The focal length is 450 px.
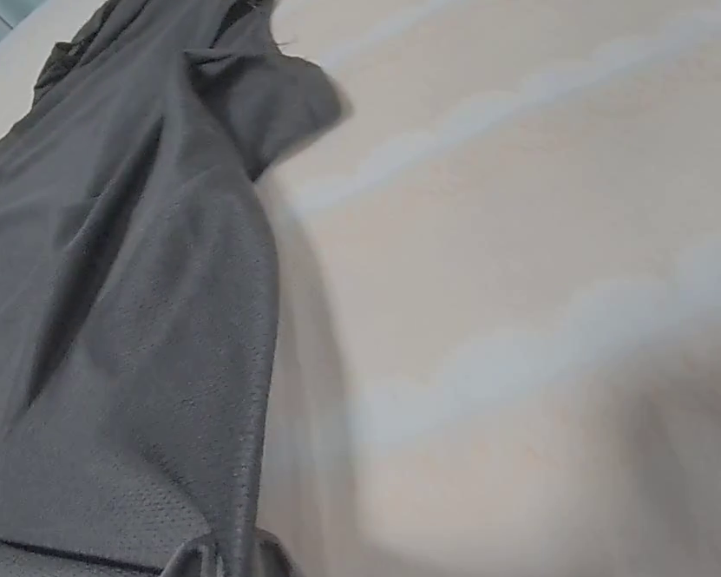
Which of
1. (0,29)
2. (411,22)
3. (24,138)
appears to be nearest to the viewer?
(411,22)

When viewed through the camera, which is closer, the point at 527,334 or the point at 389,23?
the point at 527,334

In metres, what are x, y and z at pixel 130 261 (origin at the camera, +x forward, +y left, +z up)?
(0.142, 0.079, 0.010)

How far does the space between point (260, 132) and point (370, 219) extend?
0.194ft

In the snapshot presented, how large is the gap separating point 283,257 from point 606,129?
0.102 meters

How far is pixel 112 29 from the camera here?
28.5 cm

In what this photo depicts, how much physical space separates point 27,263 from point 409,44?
211mm

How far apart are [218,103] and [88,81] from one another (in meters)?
0.191

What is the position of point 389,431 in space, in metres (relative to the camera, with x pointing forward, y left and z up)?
(0.103, -0.008, -0.033)

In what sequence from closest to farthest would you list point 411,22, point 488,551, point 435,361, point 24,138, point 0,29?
point 488,551 < point 435,361 < point 411,22 < point 24,138 < point 0,29

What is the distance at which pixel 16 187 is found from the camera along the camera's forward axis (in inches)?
9.40

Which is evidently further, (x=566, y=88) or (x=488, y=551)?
(x=566, y=88)

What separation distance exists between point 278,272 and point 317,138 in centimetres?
6.4

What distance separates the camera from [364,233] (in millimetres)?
134

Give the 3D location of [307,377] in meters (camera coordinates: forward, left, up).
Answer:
(0.115, 0.013, -0.023)

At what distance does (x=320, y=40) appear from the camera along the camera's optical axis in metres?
0.198

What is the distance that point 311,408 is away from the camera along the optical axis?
0.364 ft

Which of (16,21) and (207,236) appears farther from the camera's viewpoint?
(16,21)

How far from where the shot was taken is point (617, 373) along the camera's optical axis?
0.307 feet

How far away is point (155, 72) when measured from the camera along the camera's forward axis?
0.217m

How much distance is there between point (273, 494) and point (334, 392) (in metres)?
0.029

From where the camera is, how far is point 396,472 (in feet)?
0.321

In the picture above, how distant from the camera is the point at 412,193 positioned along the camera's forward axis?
5.31 inches
